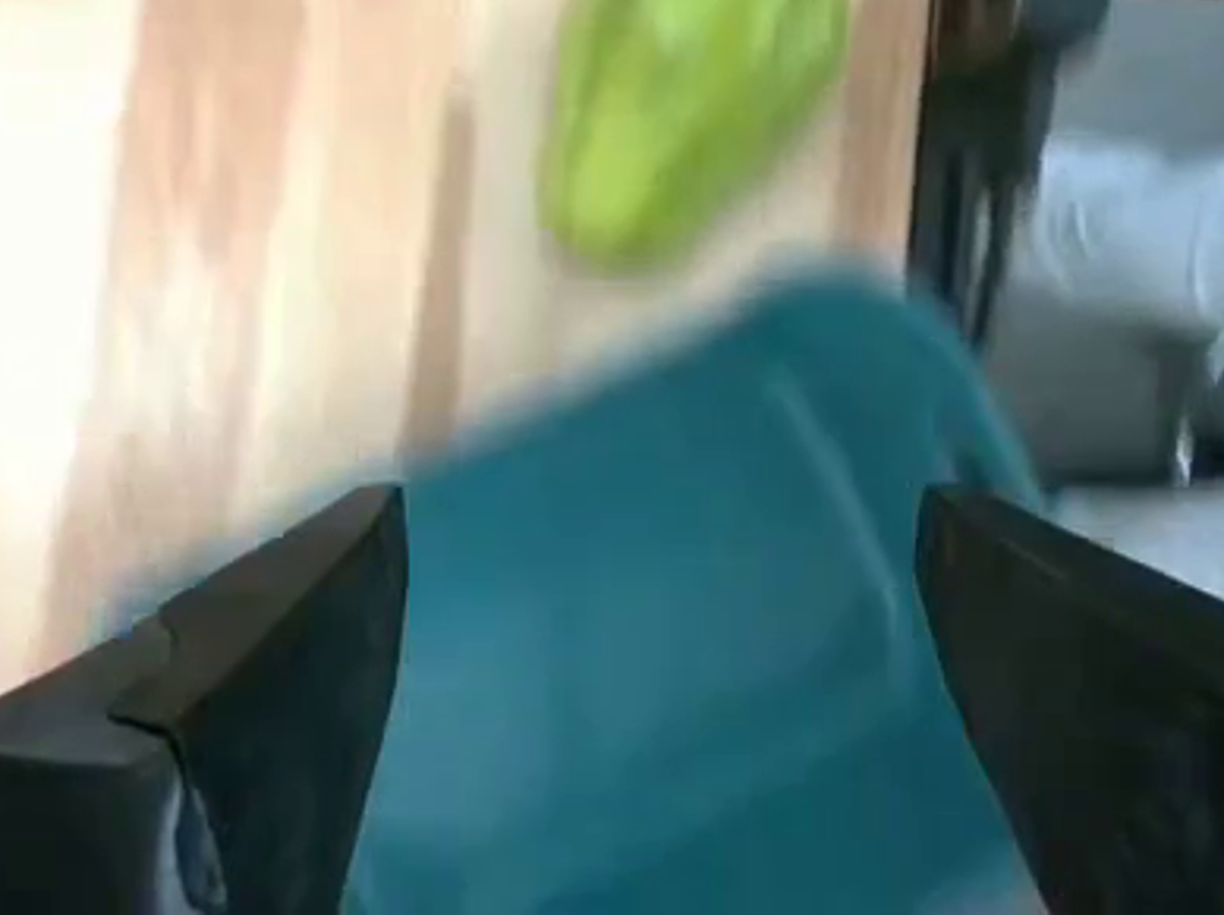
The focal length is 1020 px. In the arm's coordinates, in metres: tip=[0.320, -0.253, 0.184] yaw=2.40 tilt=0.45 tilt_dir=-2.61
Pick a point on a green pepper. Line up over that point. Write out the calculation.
Green pepper: at (703, 29)
Going straight down, the gripper lands at: (515, 479)
Gap right in the picture ~ 0.040 m
Gap up in the picture ~ 0.110 m
Picture right, in the arm's axes = (cos(yaw), sin(yaw)) = (cos(2.40), sin(2.40)) = (-0.737, 0.675)
Picture up, in the arm's axes = (-sin(yaw), cos(yaw)) = (-0.675, -0.737)
Move = gap right * picture right + gap up * picture up = 0.040 * (-0.737, 0.675) + 0.110 * (-0.675, -0.737) = (-0.104, -0.054) m
Target = tip + move = (0.320, -0.253) + (-0.104, -0.054) = (0.216, -0.307) m
Length of the move = sqrt((-0.104)**2 + (-0.054)**2) = 0.117 m
Lined up to begin with (within 0.02 m)? 0.117 >= 0.02, so no
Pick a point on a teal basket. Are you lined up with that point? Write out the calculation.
Teal basket: at (674, 740)
Going straight down, the gripper lands at: (515, 479)
Gap right in the picture ~ 0.047 m
Gap up in the picture ~ -0.075 m
Picture right, in the arm's axes = (cos(yaw), sin(yaw)) = (cos(2.40), sin(2.40)) = (-0.737, 0.675)
Picture up, in the arm's axes = (-sin(yaw), cos(yaw)) = (-0.675, -0.737)
Move = gap right * picture right + gap up * picture up = 0.047 * (-0.737, 0.675) + (-0.075) * (-0.675, -0.737) = (0.016, 0.087) m
Target = tip + move = (0.320, -0.253) + (0.016, 0.087) = (0.336, -0.166) m
Length of the move = sqrt(0.016**2 + 0.087**2) = 0.088 m
Lined up (within 0.02 m)? 0.088 >= 0.02, so no
